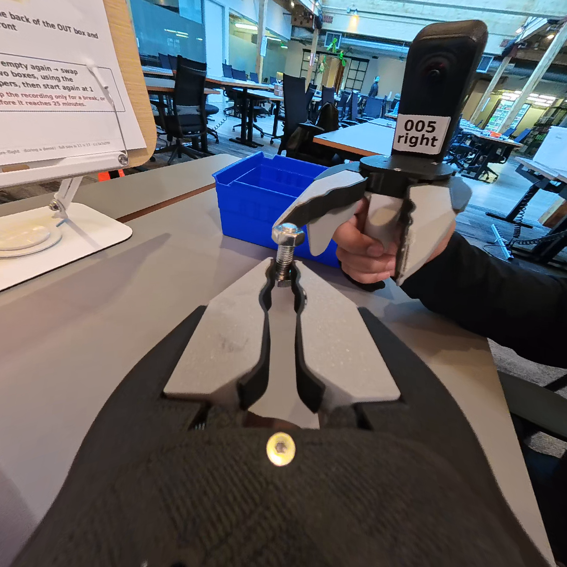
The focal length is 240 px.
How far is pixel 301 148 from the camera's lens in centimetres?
222.0

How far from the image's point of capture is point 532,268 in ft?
7.48

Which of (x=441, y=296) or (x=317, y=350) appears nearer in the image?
(x=317, y=350)

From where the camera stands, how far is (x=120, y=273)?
0.31m

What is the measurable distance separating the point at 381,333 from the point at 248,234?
1.149 feet

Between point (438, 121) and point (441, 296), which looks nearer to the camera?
point (438, 121)

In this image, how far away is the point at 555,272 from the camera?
7.503 ft

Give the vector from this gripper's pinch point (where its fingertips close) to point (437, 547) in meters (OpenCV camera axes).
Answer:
(0.025, 0.057, -0.114)

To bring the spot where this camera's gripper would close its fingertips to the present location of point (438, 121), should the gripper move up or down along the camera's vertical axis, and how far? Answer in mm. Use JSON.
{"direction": "up", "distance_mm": 111}

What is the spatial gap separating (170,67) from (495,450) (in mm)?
5604

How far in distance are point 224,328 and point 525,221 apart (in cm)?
471.3

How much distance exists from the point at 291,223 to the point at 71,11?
0.32 m

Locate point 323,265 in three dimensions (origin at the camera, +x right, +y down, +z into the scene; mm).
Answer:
(68, -30, 402)

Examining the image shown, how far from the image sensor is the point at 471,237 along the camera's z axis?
2.63 metres

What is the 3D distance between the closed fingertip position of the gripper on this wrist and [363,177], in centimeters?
9.9

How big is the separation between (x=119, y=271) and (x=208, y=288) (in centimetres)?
11.9

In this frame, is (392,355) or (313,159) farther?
(313,159)

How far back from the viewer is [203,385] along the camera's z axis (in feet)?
0.22

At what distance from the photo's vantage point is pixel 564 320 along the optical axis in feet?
0.90

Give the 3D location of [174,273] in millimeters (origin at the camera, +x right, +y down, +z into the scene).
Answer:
(-151, -13, 328)

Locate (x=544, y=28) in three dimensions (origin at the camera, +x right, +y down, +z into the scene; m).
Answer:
(5.036, -4.922, 4.591)

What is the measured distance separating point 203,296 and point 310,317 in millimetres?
243

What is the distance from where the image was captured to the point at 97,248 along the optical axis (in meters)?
0.34

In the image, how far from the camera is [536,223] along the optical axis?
3.27m

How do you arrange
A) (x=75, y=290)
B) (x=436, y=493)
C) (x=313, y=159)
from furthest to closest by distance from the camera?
1. (x=313, y=159)
2. (x=75, y=290)
3. (x=436, y=493)

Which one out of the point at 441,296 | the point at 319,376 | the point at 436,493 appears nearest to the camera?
the point at 436,493

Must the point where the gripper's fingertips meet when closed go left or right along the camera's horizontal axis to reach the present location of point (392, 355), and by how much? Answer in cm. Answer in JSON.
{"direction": "right", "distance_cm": 3.5}
